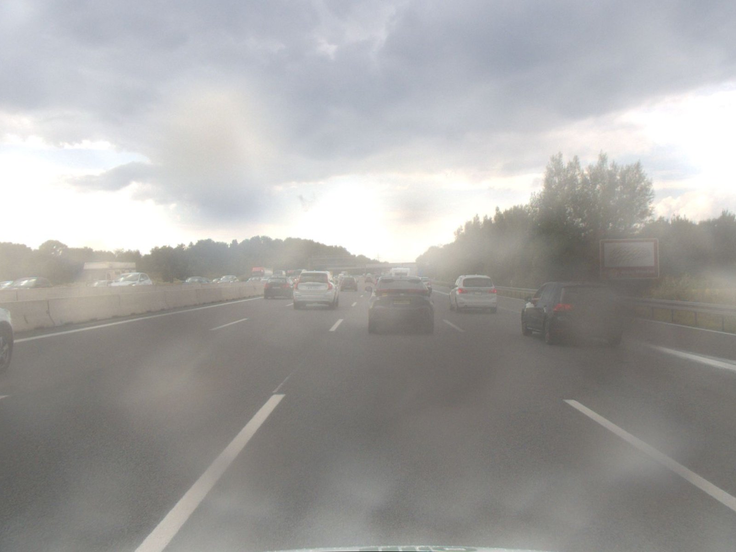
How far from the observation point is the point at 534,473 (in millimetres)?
5789

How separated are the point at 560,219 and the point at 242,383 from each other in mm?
44533

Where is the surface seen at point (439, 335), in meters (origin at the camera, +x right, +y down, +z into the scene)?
(1.82, 1.44, 18.73)

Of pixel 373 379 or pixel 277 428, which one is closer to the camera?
pixel 277 428

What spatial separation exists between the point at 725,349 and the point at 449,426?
1026 cm

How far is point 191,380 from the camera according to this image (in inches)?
421

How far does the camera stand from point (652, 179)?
49.1m

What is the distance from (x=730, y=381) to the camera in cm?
1087

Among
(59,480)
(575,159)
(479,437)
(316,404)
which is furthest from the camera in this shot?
(575,159)

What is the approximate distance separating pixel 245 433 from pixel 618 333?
1110 centimetres

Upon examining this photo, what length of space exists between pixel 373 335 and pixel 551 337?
4643 millimetres

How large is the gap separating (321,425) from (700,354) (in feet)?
32.3

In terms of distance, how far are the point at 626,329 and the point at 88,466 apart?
41.6 feet

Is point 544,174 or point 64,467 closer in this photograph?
point 64,467

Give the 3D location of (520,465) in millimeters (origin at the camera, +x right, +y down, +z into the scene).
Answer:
(1227, 1454, 5975)

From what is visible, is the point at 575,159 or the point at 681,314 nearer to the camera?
the point at 681,314

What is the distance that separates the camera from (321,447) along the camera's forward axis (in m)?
6.51

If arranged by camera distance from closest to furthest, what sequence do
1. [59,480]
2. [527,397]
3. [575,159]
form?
[59,480] < [527,397] < [575,159]

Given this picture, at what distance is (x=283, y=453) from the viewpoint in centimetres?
635

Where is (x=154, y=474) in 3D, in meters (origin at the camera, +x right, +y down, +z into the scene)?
(-1.65, 1.46, 5.77)

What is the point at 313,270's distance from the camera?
3335 centimetres

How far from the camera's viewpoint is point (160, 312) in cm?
2928

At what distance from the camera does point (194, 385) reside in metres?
10.2
